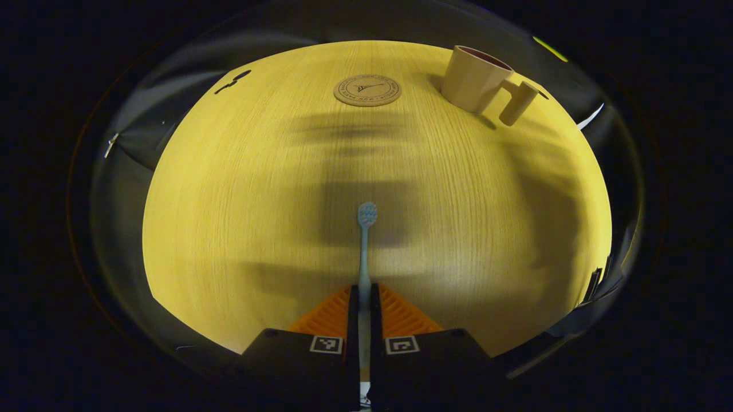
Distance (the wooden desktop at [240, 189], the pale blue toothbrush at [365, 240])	0.15 metres.
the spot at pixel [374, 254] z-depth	0.14 metres.
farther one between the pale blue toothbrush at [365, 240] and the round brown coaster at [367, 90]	The round brown coaster.
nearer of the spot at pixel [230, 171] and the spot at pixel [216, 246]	The spot at pixel [216, 246].
